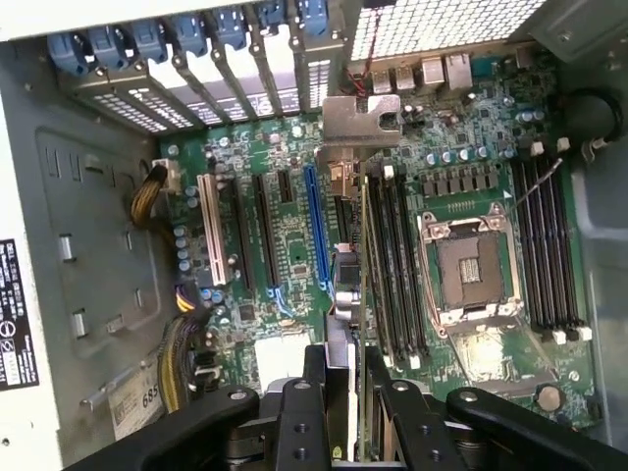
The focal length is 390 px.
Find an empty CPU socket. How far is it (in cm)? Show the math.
Pixel: (471, 268)
Edge pixels: (466, 219), (481, 324)
Size in pixels = sqrt((481 - 466)**2 + (324 - 219)**2) = 106 px
Real size ~ 8.4 cm
Distance = focal length * real size / size in pixels = 390 * 8.4 / 106 = 30.9 cm
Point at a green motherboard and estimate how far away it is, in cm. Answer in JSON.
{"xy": [285, 231], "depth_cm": 30.8}
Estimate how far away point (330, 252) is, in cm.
30.8
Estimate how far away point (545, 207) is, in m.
0.303
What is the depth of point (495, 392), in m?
0.256
